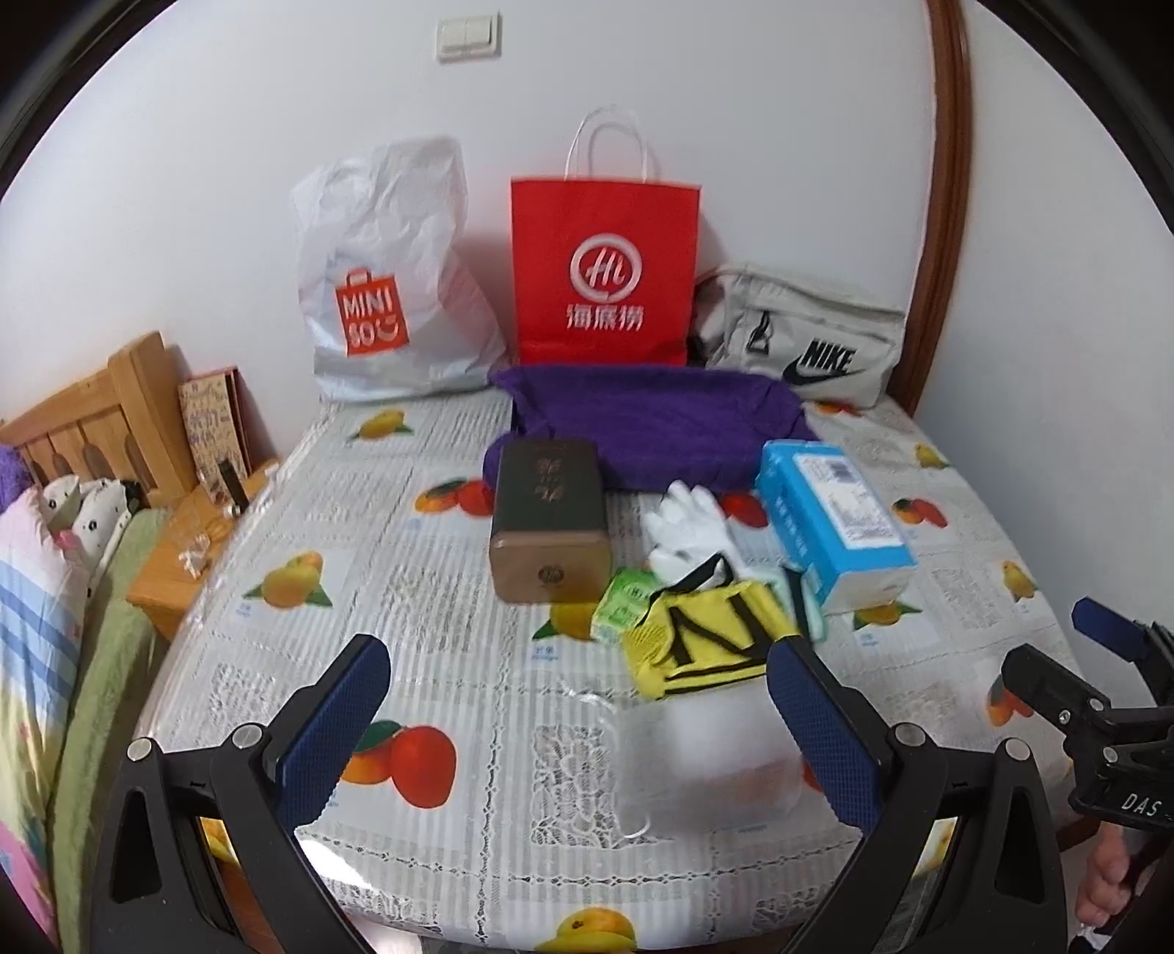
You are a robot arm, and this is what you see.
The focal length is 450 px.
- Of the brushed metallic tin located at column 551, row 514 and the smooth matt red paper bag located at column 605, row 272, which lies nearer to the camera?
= brushed metallic tin
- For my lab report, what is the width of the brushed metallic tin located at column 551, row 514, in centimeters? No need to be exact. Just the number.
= 8
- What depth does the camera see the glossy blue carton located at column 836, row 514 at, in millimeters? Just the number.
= 317
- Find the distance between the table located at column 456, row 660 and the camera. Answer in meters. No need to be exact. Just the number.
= 0.28
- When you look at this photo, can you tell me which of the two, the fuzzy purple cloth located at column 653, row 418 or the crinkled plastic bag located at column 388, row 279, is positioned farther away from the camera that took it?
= fuzzy purple cloth
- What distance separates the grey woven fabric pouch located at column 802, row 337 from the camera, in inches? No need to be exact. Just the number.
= 21
